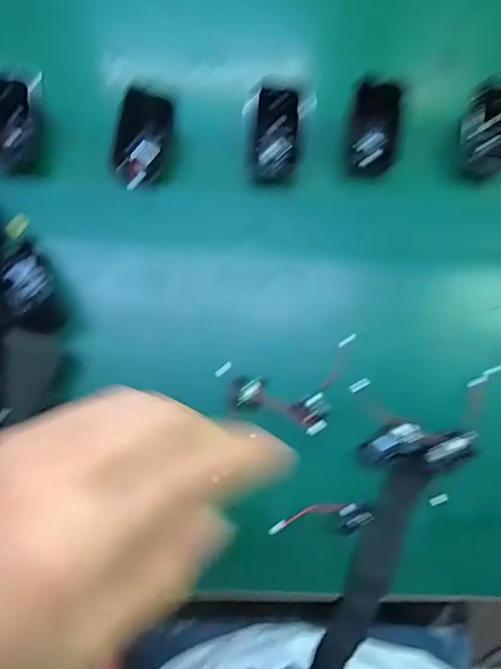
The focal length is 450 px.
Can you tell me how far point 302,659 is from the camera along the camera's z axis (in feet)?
1.19

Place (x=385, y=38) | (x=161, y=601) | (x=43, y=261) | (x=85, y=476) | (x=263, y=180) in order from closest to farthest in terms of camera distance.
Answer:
(x=85, y=476), (x=161, y=601), (x=43, y=261), (x=263, y=180), (x=385, y=38)

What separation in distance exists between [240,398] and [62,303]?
150mm

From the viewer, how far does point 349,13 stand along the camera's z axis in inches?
32.66

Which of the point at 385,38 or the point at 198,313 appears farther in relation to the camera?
the point at 385,38

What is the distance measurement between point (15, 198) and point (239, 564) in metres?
0.33

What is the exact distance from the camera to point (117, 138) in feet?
1.16

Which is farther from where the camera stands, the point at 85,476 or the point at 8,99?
the point at 8,99

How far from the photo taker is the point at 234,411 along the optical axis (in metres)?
0.33

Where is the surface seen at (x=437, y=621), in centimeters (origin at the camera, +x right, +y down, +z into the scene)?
(17.5, 26.7, 42.1)

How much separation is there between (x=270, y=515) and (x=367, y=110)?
1.079 feet

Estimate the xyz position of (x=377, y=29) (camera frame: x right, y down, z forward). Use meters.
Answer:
(0.236, -0.562, 0.827)

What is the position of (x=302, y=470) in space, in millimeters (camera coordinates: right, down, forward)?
(38, 99, 327)

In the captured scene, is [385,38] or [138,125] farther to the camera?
[385,38]

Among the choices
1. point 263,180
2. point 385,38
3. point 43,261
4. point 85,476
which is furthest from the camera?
point 385,38

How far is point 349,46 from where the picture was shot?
84.5 centimetres

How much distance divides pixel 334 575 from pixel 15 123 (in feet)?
1.36

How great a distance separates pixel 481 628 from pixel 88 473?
3.595 feet

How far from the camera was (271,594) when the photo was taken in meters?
0.30

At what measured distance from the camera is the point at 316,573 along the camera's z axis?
308 mm

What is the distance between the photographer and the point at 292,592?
305mm

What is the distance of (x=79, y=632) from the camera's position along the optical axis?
0.15 m

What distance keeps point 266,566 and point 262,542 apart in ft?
0.05
